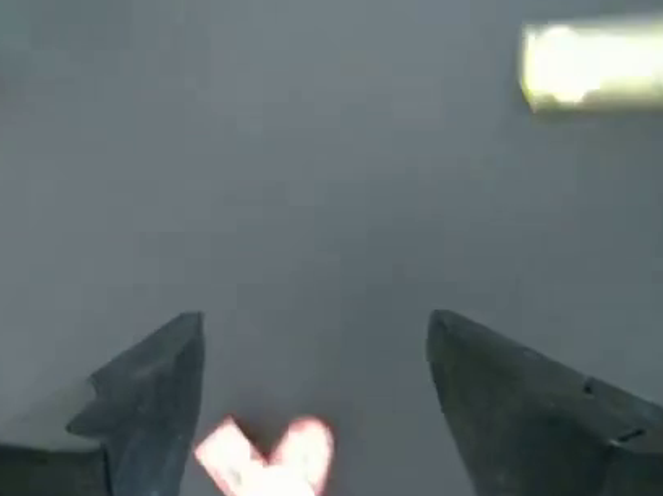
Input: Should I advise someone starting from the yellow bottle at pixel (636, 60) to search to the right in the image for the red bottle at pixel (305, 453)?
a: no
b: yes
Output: a
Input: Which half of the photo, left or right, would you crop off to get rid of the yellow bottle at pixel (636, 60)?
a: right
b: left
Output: a
